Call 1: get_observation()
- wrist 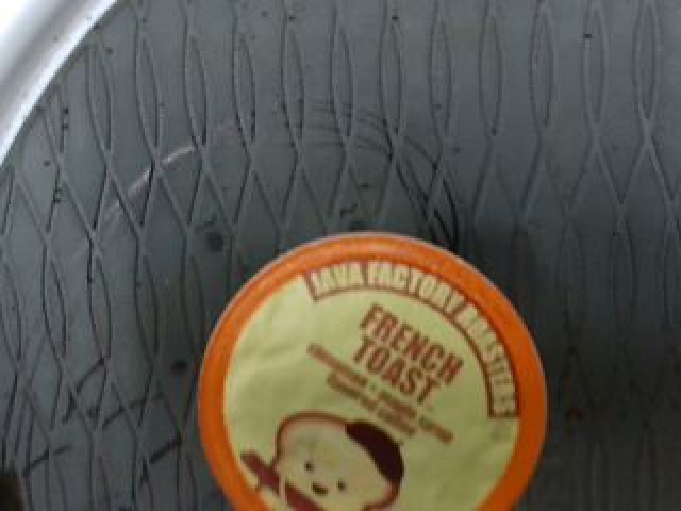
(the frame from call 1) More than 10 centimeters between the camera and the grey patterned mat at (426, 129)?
Yep
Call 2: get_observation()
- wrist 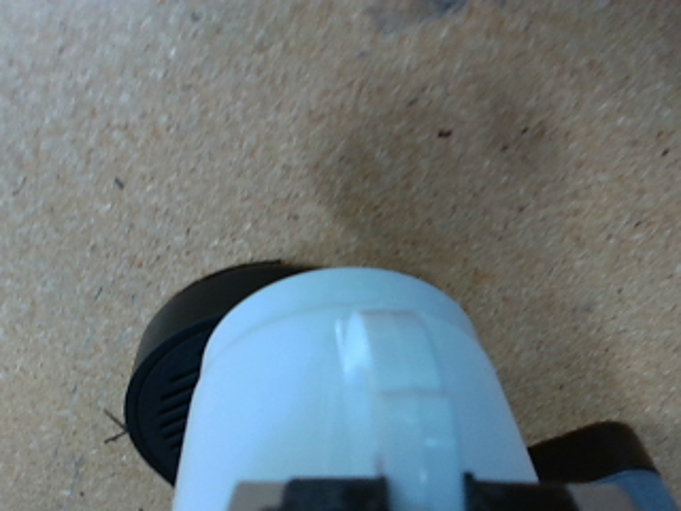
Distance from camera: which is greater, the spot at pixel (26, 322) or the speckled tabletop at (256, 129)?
The spot at pixel (26, 322)
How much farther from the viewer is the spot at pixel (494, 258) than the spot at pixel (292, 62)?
5.2 centimeters
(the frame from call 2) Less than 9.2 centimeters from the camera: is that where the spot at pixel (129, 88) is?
Nope
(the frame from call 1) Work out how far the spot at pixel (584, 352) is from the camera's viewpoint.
13.6 centimeters
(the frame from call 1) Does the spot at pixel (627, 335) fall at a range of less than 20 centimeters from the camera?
Yep
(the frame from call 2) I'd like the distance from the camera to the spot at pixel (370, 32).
21.7 centimeters
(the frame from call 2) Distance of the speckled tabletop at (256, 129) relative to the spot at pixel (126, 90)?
4.5 centimeters
